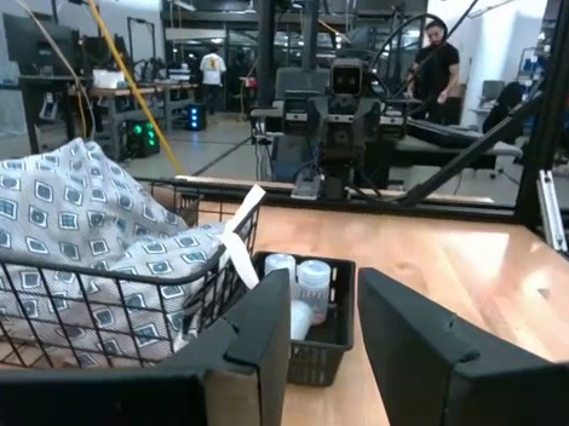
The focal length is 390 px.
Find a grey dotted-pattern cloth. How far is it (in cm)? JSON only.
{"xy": [52, 207], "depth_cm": 36.9}
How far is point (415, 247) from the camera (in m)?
0.616
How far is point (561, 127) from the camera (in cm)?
67.1
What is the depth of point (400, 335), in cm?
7.6
